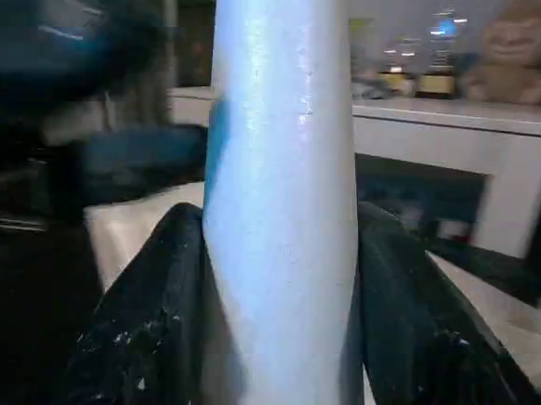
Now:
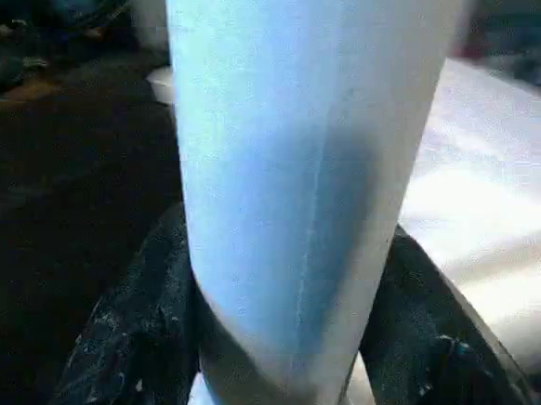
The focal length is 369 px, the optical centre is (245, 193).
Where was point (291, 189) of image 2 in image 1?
[334, 274]
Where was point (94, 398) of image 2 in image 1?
on the gripper
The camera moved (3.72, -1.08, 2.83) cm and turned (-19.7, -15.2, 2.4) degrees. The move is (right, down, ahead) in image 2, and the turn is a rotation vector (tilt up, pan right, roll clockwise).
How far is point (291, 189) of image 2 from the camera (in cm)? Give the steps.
In image 1: (334, 274)
Lens distortion: small
Without the rotation = (334, 274) rotated by (19.7, 15.2, -2.4) degrees = (447, 140)
Shift in x = 447 - 291 = 156 px
Pixels from centre = 447 - 245 = 202 px
Depth = (focal length × move right - pixels from centre × move ahead) / shift = (369 × 3.72 - 202 × 2.83) / 156 = (1372.68 - 571.66) / 156 = 801.02 / 156 = 5.1 cm
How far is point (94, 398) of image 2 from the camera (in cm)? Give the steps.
In image 1: it moves with the camera, so can't triangulate
Depth ≈ 5.1 cm
